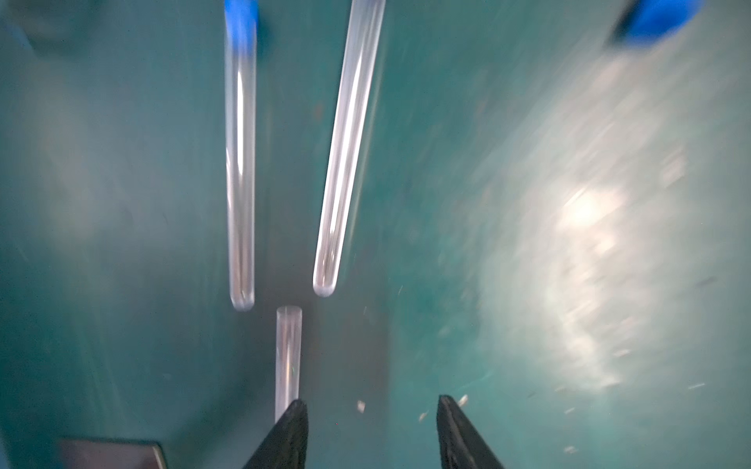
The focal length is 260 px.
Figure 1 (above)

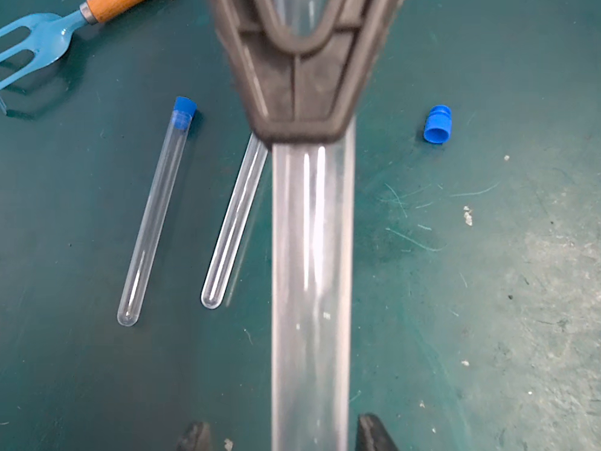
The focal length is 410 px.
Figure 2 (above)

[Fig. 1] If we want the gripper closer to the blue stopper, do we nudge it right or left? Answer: right
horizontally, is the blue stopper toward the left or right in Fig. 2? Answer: right
